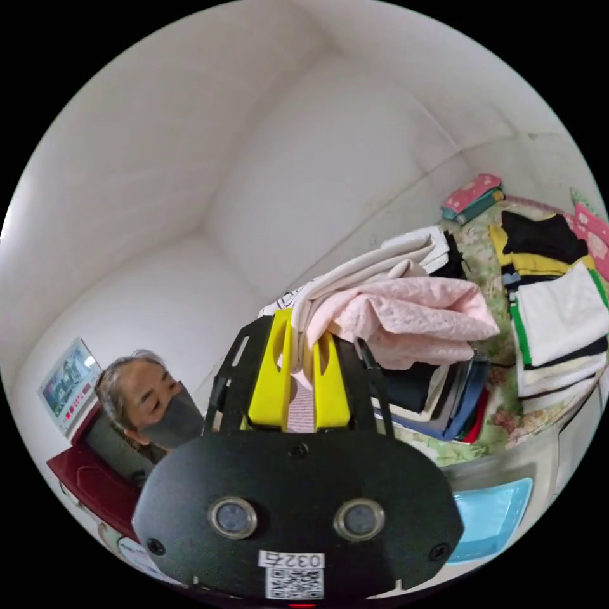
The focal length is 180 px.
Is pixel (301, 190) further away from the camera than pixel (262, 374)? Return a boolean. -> True
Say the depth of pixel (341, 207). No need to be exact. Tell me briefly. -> Approximately 5 ft.
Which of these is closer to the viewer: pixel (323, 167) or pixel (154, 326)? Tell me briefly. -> It looks like pixel (323, 167) is nearer.
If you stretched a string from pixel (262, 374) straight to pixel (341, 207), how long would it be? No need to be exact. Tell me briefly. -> About 5 ft.
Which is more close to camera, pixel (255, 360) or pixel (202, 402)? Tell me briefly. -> Pixel (255, 360), it seems.
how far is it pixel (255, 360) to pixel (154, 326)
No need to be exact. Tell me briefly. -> My estimate is 7 ft.
